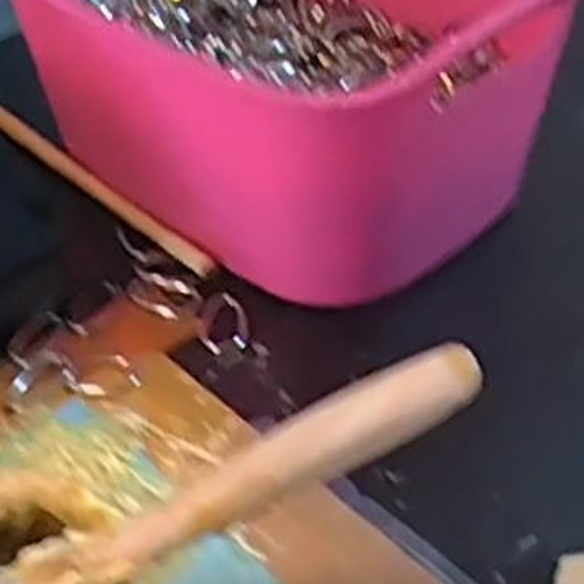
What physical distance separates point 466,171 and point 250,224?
9.6 centimetres

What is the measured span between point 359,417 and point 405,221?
0.267 m

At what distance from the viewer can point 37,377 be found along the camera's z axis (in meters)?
0.452

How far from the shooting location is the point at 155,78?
0.427 m

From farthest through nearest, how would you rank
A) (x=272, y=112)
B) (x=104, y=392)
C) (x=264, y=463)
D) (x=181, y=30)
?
1. (x=181, y=30)
2. (x=104, y=392)
3. (x=272, y=112)
4. (x=264, y=463)

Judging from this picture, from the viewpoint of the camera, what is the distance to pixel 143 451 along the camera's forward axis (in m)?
0.419

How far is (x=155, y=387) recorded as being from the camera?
17.72 inches

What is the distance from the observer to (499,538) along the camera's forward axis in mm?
389

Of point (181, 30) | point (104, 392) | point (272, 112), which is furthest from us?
point (181, 30)

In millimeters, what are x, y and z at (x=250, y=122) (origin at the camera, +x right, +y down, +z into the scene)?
(-16, -65, 406)

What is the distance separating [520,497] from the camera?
1.329 feet

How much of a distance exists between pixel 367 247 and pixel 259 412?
0.278 ft

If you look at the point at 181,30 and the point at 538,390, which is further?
the point at 181,30

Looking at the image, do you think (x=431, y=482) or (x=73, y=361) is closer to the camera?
(x=431, y=482)

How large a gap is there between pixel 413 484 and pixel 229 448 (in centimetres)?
7.5

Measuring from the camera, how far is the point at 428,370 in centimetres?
19.1

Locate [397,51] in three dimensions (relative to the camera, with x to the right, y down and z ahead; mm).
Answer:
(55, -125, 565)

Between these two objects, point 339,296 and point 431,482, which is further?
point 339,296

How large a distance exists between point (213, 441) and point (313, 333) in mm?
77

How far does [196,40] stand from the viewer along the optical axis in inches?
22.21

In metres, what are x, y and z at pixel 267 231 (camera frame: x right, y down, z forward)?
(-0.011, -0.026, 0.454)

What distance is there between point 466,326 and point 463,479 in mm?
89

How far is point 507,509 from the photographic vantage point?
0.401 metres
